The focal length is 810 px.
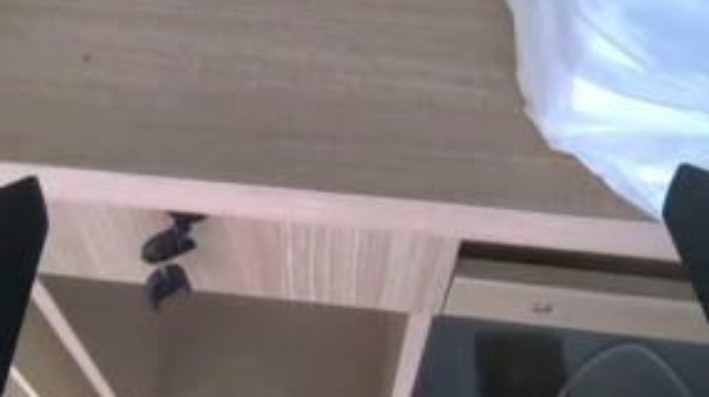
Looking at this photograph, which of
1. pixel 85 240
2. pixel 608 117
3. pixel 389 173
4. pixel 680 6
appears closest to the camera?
pixel 680 6

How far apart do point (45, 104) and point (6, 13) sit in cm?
7.2

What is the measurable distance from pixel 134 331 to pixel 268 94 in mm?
463

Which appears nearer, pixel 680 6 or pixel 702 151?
pixel 680 6

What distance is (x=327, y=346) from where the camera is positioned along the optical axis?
0.921 meters

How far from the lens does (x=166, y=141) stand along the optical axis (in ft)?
1.221

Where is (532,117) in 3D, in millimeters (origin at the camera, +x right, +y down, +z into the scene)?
(77, -35, 364)

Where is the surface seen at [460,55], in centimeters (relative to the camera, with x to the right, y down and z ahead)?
(5.2, -7.2, 41.2)

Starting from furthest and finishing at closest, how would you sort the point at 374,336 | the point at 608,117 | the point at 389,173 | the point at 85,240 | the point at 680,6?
the point at 374,336, the point at 85,240, the point at 389,173, the point at 608,117, the point at 680,6

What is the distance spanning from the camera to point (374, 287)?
468 mm

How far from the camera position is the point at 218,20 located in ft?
1.371

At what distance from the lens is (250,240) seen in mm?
425

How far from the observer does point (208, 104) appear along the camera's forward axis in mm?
386

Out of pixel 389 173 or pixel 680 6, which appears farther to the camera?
pixel 389 173

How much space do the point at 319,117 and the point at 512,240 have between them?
10.7 centimetres

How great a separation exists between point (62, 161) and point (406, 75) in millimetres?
172

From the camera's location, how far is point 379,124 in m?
0.385

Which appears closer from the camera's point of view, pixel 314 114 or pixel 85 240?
pixel 314 114

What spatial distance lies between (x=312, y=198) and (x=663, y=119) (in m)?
0.147

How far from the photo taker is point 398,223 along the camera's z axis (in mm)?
373

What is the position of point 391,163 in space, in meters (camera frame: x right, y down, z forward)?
(0.016, -0.015, 0.372)

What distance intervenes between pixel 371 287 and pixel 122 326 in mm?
364

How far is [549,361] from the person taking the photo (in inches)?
40.87
